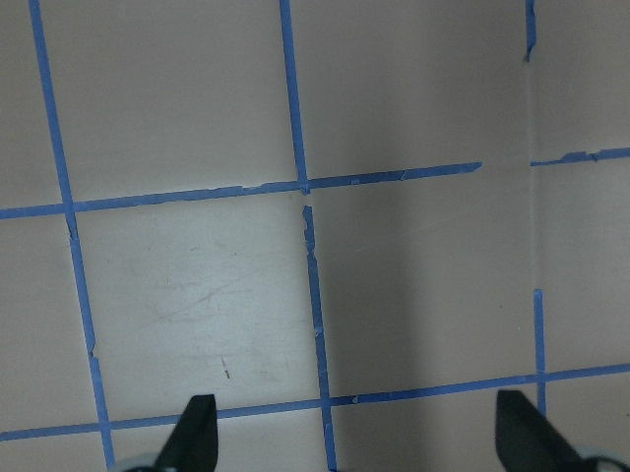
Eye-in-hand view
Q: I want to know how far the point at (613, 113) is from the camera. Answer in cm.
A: 47.3 centimetres
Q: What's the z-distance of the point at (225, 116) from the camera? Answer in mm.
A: 459 millimetres
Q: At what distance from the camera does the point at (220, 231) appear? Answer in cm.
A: 47.4 centimetres
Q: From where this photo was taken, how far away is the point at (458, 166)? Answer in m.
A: 0.474 metres
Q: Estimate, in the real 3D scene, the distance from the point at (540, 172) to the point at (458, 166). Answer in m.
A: 0.088 metres
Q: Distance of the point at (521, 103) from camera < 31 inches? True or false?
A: True
